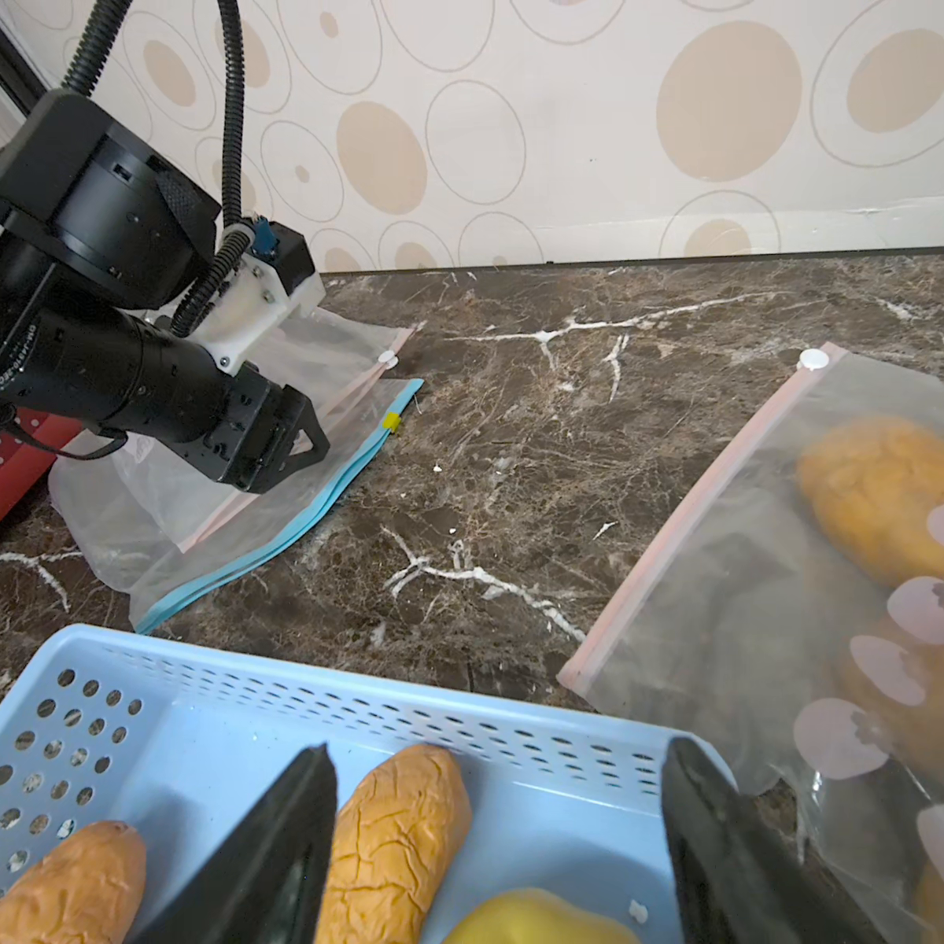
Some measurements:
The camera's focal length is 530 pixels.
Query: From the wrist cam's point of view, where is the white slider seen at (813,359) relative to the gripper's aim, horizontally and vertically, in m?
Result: right 0.189; up 0.000
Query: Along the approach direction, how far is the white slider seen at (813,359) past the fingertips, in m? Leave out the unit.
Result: 0.253
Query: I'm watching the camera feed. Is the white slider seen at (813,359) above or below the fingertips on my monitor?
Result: above
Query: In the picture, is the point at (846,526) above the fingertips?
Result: yes
